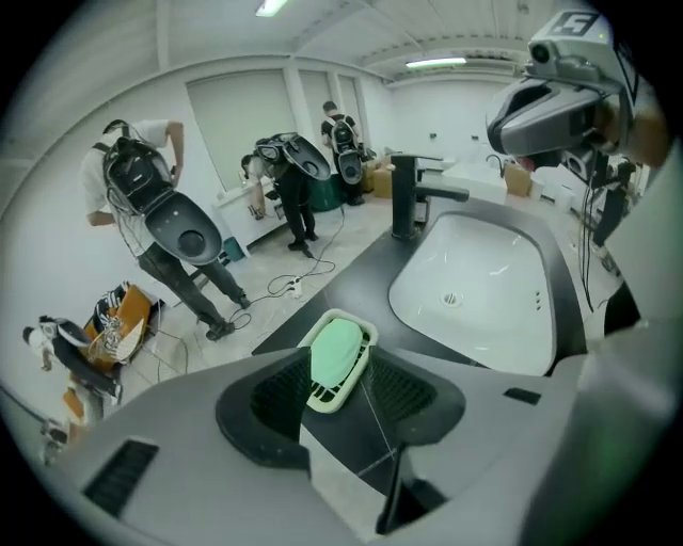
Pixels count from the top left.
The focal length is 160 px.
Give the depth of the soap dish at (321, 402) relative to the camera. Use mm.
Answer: approximately 153 millimetres
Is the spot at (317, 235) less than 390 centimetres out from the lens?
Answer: yep
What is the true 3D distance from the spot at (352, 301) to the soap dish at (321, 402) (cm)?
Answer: approximately 15.9 centimetres
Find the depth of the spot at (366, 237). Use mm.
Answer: approximately 1857 millimetres
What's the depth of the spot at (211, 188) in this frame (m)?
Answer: approximately 1.709 metres
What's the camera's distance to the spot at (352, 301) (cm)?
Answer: approximately 26.9 centimetres
